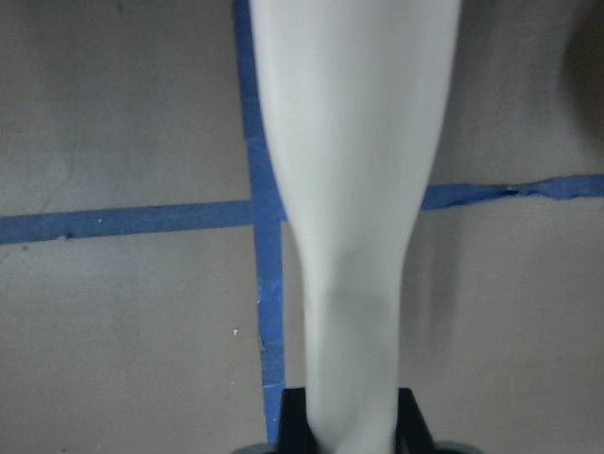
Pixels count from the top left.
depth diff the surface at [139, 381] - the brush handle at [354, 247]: 0.09m
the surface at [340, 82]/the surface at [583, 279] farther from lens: the surface at [583, 279]
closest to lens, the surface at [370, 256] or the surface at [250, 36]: the surface at [370, 256]
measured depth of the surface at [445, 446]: 0.12m
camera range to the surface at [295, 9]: 0.12m
